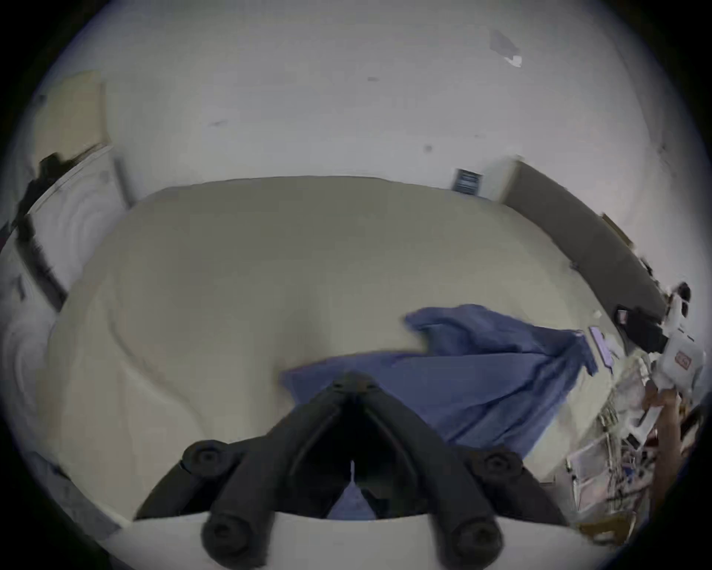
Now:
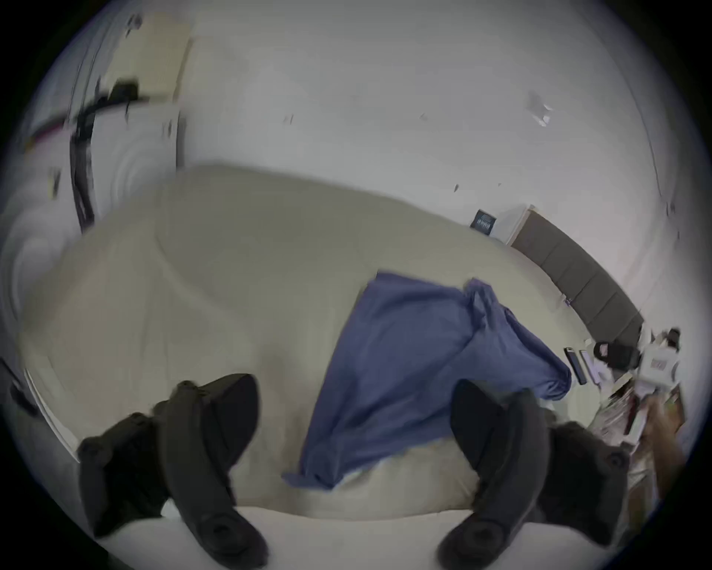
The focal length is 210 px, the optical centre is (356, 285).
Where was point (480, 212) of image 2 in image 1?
[460, 171]
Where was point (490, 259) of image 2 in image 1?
[479, 232]
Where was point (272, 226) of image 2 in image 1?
[207, 274]
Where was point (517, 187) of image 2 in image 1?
[499, 138]
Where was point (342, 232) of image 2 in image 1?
[286, 255]
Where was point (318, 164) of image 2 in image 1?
[267, 161]
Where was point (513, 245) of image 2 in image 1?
[505, 202]
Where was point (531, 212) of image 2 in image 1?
[519, 163]
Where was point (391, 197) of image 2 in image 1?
[356, 176]
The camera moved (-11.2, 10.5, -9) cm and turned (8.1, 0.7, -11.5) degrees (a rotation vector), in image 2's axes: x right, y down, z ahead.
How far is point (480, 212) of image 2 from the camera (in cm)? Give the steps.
In image 1: (460, 171)
Lens distortion: too large to triangulate
Estimated depth ~ 115.6 cm
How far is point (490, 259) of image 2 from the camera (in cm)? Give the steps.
In image 1: (479, 232)
Lens distortion: too large to triangulate
Estimated depth ~ 78.1 cm
